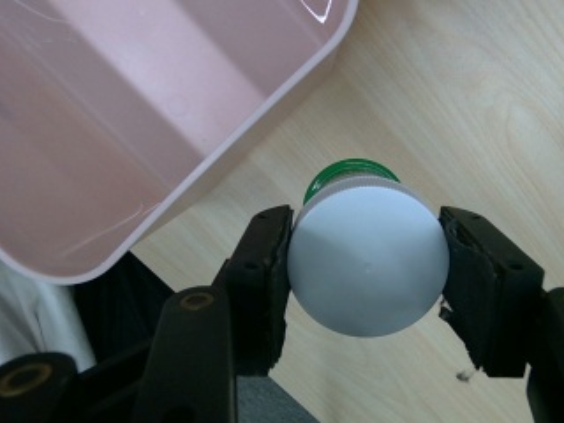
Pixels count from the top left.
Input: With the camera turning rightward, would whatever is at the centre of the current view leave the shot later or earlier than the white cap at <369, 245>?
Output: Earlier.
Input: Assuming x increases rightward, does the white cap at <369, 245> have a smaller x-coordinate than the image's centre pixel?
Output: No.
